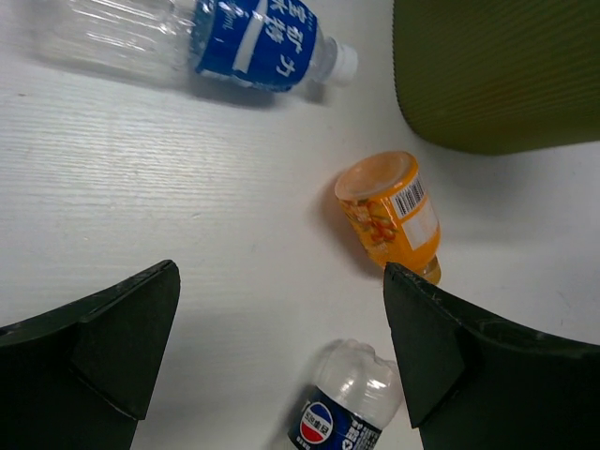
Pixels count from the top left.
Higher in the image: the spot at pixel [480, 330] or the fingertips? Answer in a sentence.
The fingertips are higher in the image.
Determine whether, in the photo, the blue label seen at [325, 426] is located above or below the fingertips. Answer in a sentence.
In the photo, the blue label seen at [325, 426] is below the fingertips.
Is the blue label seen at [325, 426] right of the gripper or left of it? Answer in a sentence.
With respect to the fingers, the blue label seen at [325, 426] is located on the right.
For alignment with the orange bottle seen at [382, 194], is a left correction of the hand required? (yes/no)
No
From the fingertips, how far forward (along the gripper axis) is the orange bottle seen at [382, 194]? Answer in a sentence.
The orange bottle seen at [382, 194] lies ahead of the gripper tips, along the gripper axis, by 0.094 meters.
